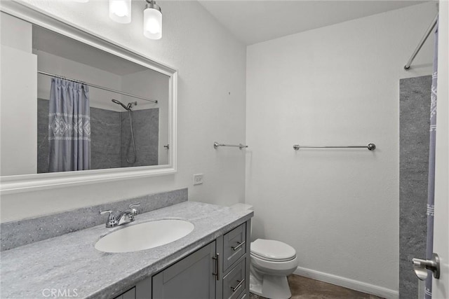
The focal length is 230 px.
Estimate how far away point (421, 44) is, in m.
1.44
